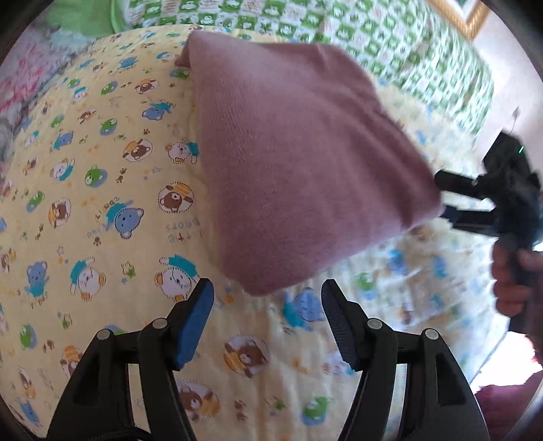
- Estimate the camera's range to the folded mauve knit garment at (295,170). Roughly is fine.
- 13 cm.
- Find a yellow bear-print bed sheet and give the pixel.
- (102,204)
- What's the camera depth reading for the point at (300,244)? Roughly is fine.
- 12 cm.
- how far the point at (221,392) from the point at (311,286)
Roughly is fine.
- 10 cm.
